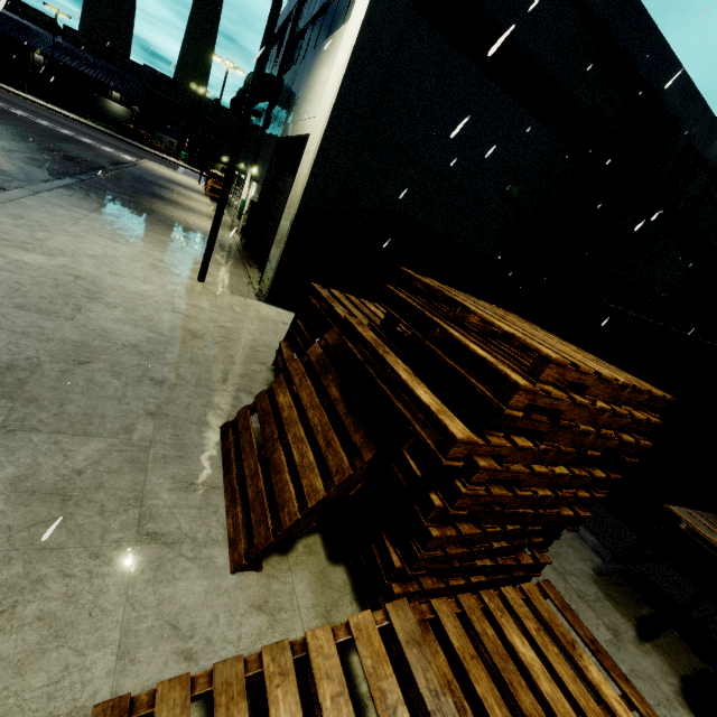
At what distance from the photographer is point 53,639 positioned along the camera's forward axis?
2186mm

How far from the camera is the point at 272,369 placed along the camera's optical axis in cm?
653

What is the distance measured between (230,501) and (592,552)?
18.0ft

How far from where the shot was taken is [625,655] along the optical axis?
3.96 meters

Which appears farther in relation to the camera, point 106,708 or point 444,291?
point 444,291

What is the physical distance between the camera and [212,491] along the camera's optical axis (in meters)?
3.62

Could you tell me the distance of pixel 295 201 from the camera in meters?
9.05

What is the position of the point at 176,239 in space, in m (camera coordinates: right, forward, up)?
(-6.07, 11.95, 3.98)

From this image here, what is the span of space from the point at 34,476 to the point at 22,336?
2465 millimetres

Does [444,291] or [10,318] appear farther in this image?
[10,318]

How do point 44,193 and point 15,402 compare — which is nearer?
point 15,402

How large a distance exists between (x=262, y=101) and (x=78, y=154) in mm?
12667

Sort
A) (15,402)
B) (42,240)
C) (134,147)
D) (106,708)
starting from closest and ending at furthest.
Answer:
(106,708), (15,402), (42,240), (134,147)

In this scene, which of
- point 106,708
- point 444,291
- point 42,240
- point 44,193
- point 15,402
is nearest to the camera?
point 106,708

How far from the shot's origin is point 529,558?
3.56 meters

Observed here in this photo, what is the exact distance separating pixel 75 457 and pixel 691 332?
10.3 meters

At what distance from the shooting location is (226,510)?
3479mm

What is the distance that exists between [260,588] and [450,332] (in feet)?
8.54

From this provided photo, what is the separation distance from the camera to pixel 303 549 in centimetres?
346

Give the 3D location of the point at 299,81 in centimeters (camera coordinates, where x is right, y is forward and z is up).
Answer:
(-208, 1270, 982)

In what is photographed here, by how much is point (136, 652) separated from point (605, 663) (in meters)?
3.69

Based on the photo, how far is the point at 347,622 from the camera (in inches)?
99.1

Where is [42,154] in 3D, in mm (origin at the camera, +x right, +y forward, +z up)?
(-14718, 16672, 9508)
